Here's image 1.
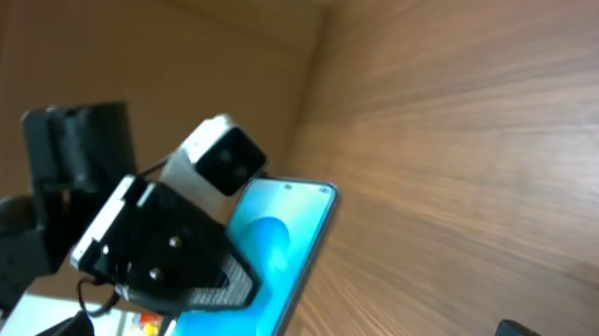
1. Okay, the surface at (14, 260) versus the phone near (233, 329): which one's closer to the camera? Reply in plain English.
Comparing the surface at (14, 260) and the phone near (233, 329), the smaller distance from the camera belongs to the phone near (233, 329).
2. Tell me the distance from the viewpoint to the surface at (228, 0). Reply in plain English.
The range from the camera to the surface at (228, 0) is 88.6 centimeters.
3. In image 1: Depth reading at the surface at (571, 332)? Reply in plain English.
The estimated depth of the surface at (571, 332) from the camera is 27.8 centimeters.
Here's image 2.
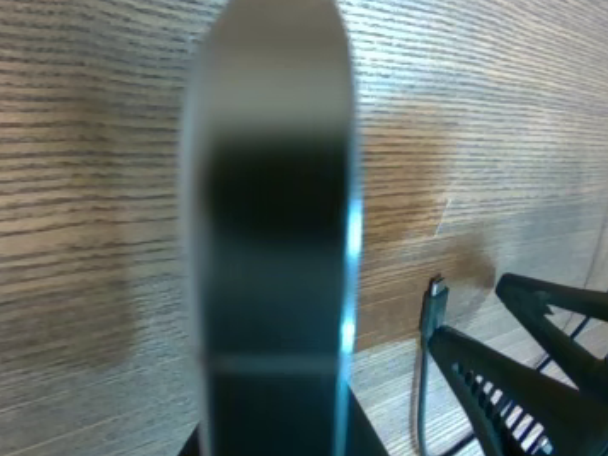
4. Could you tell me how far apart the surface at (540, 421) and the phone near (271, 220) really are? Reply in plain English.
A straight line from the surface at (540, 421) to the phone near (271, 220) would be 19.7 centimeters long.
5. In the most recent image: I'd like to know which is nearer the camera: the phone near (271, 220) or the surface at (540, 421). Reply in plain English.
Between the phone near (271, 220) and the surface at (540, 421), the lens is nearest to the phone near (271, 220).
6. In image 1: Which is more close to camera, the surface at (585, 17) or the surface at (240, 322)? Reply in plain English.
Between the surface at (585, 17) and the surface at (240, 322), the one that comes first in depth is the surface at (240, 322).
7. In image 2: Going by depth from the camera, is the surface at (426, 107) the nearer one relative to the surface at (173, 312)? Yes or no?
No
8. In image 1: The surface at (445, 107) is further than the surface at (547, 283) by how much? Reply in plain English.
Seen from the camera, the surface at (445, 107) lies further off than the surface at (547, 283) by about 16.6 centimeters.
